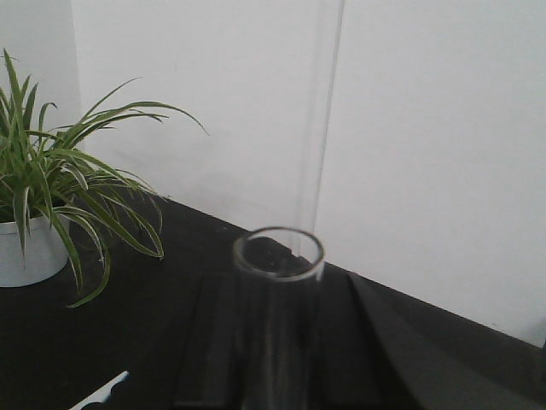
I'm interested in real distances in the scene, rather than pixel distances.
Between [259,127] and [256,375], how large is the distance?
796mm

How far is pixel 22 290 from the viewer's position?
2.293ft

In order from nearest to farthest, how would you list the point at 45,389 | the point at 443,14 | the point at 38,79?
the point at 45,389 → the point at 443,14 → the point at 38,79

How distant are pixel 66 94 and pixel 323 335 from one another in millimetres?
1244

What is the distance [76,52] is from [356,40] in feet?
2.623

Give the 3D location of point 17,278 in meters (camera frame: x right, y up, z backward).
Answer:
(-0.423, -0.141, -0.702)

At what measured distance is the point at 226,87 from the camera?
886mm

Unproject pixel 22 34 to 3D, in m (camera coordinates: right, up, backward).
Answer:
(-0.598, 0.379, -1.011)

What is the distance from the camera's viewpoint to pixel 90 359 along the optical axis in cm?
58.1

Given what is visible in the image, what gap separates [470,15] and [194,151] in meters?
0.615

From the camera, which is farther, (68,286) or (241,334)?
(68,286)

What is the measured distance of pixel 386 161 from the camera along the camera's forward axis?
74.7cm

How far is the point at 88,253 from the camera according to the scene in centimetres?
81.3

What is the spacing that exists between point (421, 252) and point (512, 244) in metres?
0.144

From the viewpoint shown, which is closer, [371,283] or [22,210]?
[22,210]

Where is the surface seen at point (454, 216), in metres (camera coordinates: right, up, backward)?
(0.303, -0.040, -0.710)

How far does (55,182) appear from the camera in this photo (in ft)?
2.296

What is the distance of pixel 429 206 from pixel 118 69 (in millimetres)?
802

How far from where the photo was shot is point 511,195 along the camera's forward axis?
65.6cm

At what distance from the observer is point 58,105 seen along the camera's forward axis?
1.136 meters

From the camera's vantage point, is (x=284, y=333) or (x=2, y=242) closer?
(x=284, y=333)

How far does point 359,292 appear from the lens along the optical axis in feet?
0.335

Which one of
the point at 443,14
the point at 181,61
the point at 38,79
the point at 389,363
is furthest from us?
the point at 38,79
